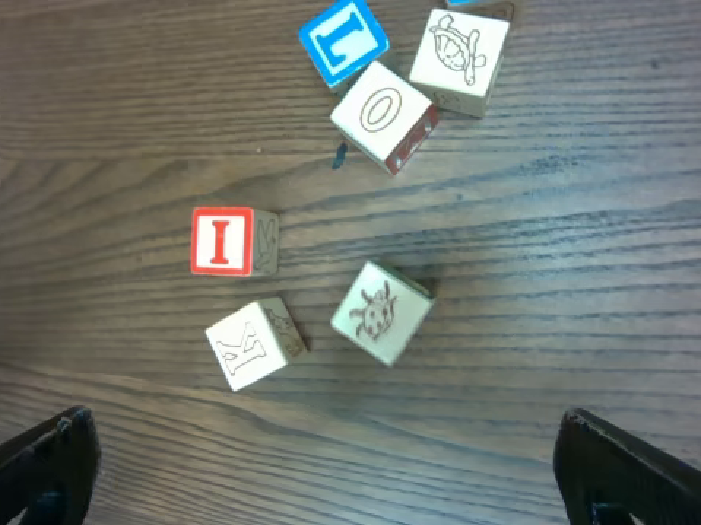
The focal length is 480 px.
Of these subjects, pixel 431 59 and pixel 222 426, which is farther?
pixel 222 426

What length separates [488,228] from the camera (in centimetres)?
20.8

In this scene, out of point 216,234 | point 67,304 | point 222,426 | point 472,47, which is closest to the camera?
point 472,47

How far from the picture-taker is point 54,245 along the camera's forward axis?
0.863 feet

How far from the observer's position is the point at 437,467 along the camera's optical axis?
0.211 m

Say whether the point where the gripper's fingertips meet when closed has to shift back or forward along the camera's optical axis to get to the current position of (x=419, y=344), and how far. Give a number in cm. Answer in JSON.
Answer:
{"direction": "forward", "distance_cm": 11.9}

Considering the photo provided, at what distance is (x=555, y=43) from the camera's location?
0.202m

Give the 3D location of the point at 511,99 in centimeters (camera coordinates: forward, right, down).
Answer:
(20.6, 6.9, -7.0)

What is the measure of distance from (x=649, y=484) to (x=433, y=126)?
16.7 cm

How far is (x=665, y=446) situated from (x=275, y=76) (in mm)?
233

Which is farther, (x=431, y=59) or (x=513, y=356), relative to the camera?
(x=513, y=356)

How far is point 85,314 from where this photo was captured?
0.844 ft

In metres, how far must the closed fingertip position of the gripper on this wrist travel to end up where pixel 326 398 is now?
0.132

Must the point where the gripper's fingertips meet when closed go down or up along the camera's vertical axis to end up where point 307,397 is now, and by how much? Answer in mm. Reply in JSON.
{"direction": "down", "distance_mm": 30}

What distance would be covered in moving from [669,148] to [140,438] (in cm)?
28.2

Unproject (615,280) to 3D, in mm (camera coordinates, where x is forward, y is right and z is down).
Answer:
(196, 106, 7)

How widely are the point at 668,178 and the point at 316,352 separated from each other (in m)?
0.164

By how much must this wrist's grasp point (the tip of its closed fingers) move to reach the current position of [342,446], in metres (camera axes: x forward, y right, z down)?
(0.127, 0.002, 0.052)

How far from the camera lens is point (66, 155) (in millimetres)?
262

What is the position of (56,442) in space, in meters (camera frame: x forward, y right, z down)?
(0.078, -0.050, 0.031)

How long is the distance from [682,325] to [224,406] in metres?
0.204

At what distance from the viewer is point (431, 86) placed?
0.185 m

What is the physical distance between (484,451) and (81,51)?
0.977ft

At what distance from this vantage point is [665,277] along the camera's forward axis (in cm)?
19.2

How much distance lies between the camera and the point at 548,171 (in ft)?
0.663

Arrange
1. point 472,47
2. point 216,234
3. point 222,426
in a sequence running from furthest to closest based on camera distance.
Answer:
point 222,426, point 216,234, point 472,47

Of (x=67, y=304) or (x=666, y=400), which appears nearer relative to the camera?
(x=666, y=400)
